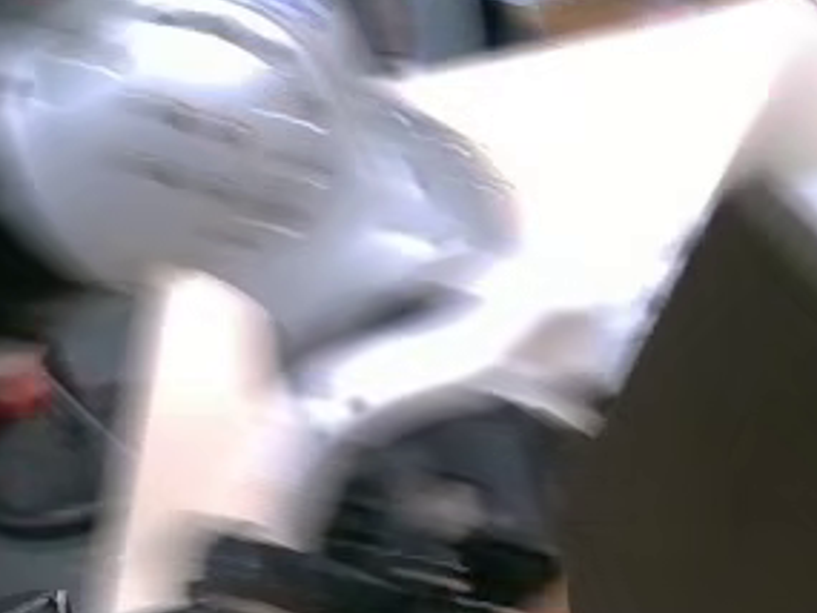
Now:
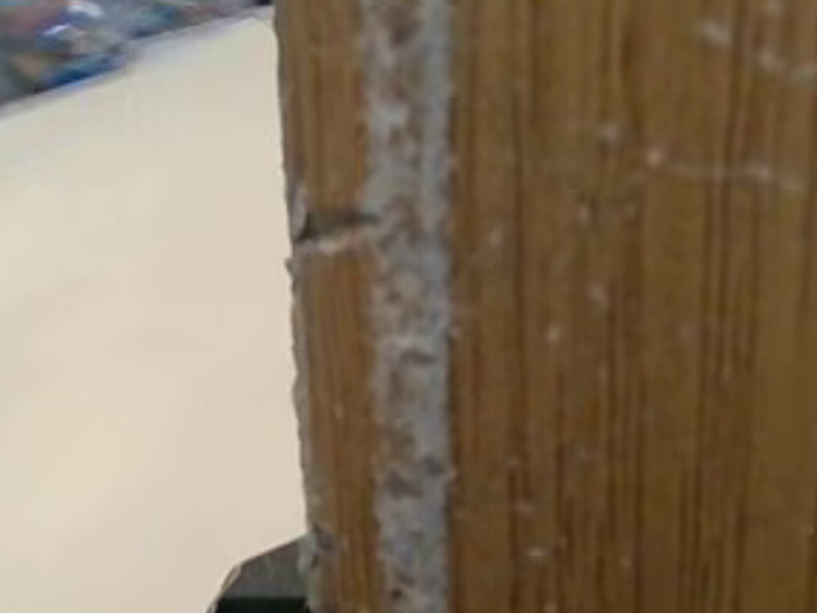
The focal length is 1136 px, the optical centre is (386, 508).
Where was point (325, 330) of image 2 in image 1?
moved
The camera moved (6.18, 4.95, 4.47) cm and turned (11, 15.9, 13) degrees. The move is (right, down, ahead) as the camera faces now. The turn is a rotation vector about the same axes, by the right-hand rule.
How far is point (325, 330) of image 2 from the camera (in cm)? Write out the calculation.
In image 1: it moved, so can't triangulate
Depth ≈ 5.9 cm
